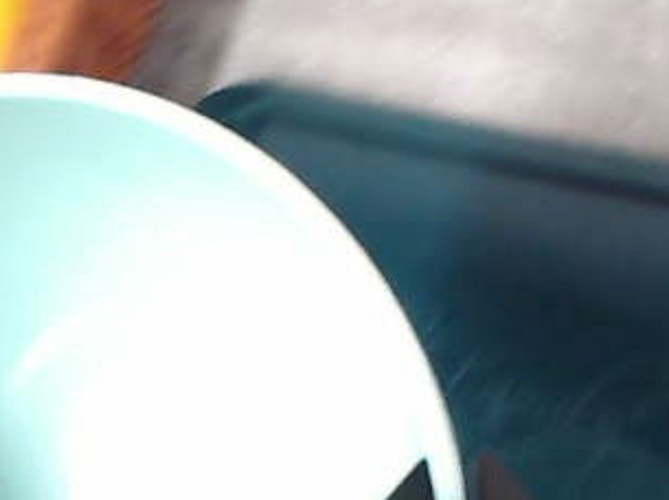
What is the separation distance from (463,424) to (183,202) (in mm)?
150

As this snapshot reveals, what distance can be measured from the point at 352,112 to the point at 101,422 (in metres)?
0.17

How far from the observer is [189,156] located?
13.2 centimetres

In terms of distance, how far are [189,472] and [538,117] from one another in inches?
6.72

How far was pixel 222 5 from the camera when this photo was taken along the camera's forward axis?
35.7 cm

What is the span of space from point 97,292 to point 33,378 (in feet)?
0.07

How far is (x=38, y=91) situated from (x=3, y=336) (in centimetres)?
5.6

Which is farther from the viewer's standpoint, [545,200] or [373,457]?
[545,200]

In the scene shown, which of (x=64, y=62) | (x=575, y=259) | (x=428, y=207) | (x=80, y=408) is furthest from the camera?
(x=64, y=62)

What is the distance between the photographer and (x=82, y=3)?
0.31 m

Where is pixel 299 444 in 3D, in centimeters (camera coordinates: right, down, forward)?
(-0.6, 3.1, 16.0)

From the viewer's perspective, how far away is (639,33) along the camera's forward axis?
0.29m

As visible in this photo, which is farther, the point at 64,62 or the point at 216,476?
the point at 64,62

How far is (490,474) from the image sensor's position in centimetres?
11.3

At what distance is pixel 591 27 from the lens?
29.6 centimetres

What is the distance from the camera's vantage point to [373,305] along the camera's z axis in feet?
0.37

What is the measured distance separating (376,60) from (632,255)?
0.11 m

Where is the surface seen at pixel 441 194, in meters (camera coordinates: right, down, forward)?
(0.032, -0.017, 0.297)

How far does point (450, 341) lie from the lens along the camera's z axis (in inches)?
11.14

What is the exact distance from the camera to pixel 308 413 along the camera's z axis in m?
0.16

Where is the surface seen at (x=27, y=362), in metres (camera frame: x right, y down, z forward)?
(-0.051, 0.019, 0.174)

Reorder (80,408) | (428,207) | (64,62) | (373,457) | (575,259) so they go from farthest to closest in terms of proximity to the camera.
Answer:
(64,62) → (428,207) → (575,259) → (80,408) → (373,457)

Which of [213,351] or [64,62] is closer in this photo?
[213,351]
